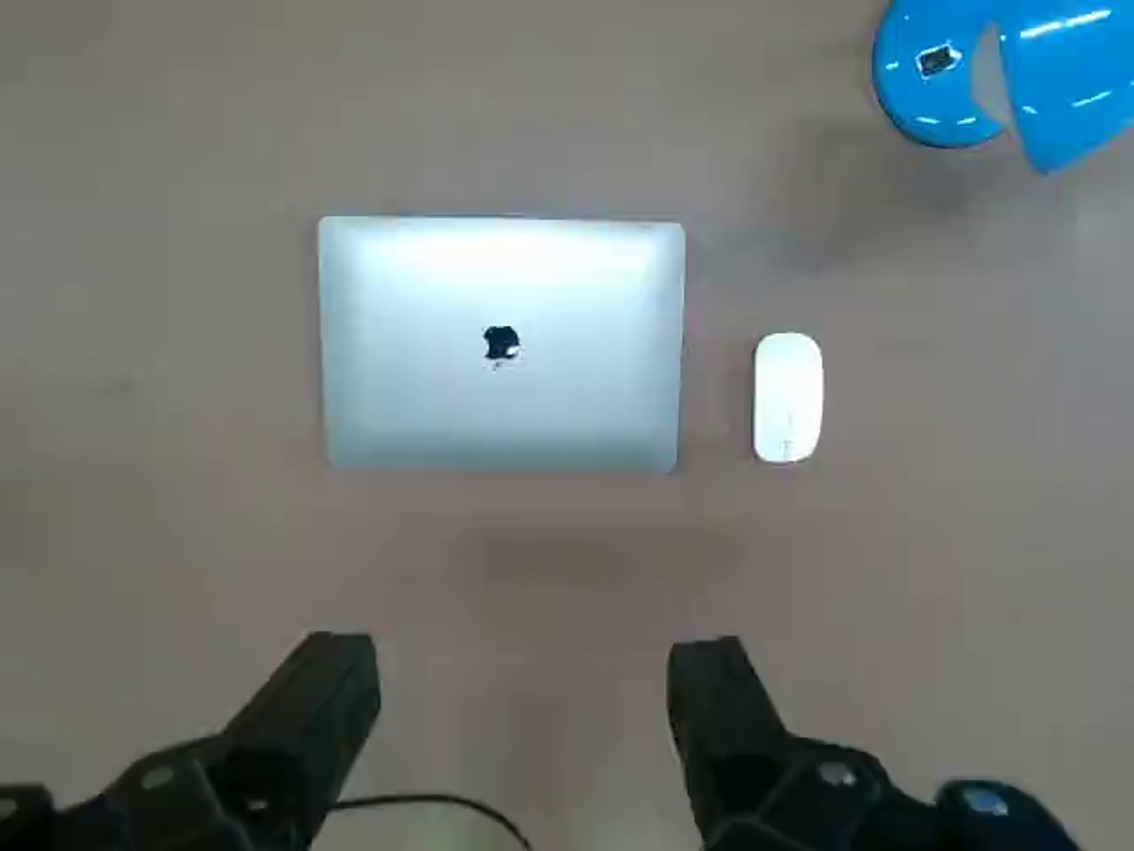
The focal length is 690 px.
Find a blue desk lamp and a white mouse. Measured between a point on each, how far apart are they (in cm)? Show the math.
Blue desk lamp: pixel (947, 70), depth ≈ 54.4 cm
White mouse: pixel (787, 396), depth ≈ 58.9 cm
Gap in the image plane ≈ 28.3 cm
Depth gap = 58.9 − 54.4 = 4.5 cm
Straight-line distance = √(gap in the image plane² + depth gap²) = √(28.3² + 4.5²) = 28.7 cm
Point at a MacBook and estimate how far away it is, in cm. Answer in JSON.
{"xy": [502, 346], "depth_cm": 58.2}
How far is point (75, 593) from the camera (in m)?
0.62
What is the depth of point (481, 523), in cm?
61.4
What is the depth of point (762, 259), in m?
0.58
